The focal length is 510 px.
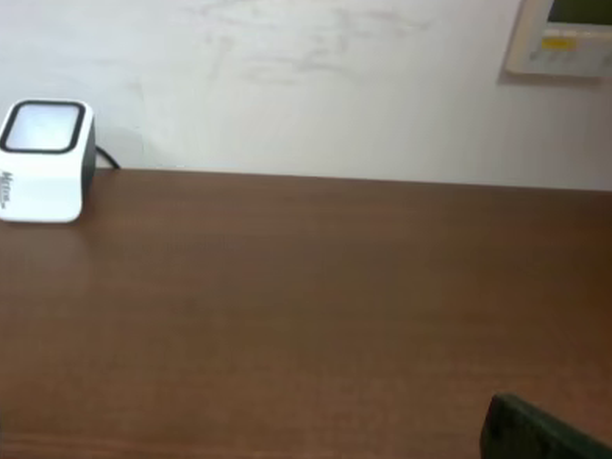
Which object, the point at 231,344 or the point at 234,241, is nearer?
the point at 231,344

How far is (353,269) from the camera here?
46.6 centimetres

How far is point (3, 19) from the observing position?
503 mm

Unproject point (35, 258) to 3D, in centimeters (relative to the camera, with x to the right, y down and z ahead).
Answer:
(-23.5, 2.5, 41.3)

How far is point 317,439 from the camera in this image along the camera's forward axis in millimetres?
297

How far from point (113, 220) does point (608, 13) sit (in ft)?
1.83

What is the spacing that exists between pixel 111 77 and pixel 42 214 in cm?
18.6

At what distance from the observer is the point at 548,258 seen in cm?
53.1

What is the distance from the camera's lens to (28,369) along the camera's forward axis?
30.7 centimetres

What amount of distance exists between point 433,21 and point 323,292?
33.3 cm

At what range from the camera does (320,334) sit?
0.38 m

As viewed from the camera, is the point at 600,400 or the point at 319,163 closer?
the point at 600,400

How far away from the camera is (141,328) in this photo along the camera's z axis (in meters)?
0.36

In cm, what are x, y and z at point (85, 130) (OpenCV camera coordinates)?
(-22.3, -10.0, 48.8)

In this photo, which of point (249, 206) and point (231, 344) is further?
point (249, 206)

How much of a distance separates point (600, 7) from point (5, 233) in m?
0.64

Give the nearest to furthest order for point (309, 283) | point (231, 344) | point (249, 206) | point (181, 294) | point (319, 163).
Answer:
1. point (231, 344)
2. point (181, 294)
3. point (309, 283)
4. point (249, 206)
5. point (319, 163)

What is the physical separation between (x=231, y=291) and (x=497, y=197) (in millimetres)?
391

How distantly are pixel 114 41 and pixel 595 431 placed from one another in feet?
1.79

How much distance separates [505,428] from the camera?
0.09m

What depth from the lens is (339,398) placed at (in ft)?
1.08

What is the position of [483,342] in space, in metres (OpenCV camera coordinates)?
(0.130, 0.085, 0.399)

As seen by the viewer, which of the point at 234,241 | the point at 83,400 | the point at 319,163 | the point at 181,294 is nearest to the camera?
the point at 83,400
